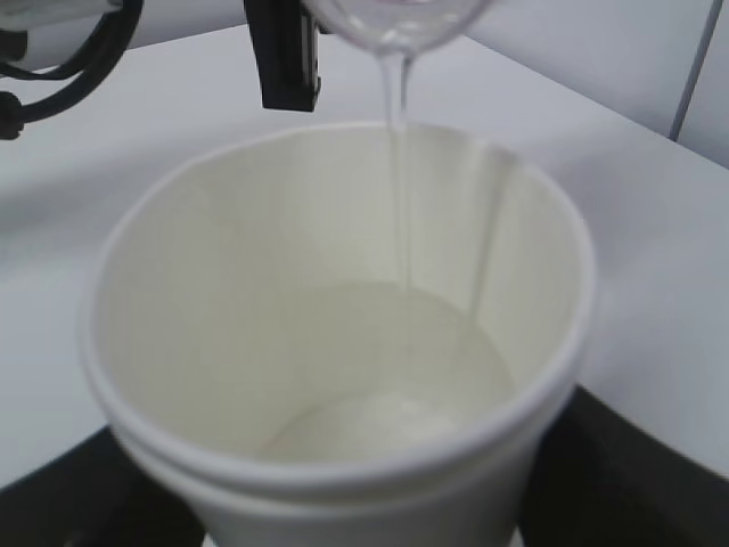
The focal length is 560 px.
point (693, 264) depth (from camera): 29.8 centimeters
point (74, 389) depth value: 26.8 centimeters
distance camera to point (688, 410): 23.2 centimeters
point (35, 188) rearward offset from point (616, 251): 10.8 centimeters
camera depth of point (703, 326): 26.5 centimeters
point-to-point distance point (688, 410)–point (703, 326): 5.2 centimeters
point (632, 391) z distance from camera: 24.1 centimeters
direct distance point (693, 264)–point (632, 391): 9.7 centimeters
